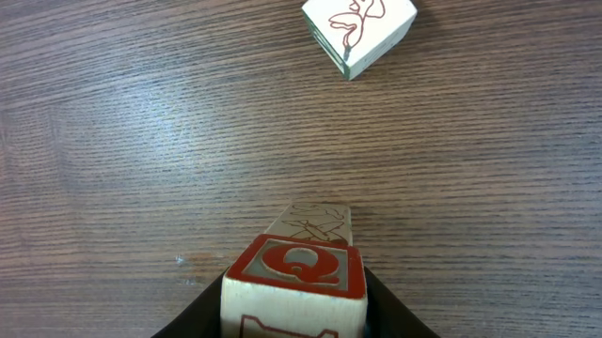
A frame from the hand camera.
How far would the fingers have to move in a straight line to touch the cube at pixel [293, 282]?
~1.2 in
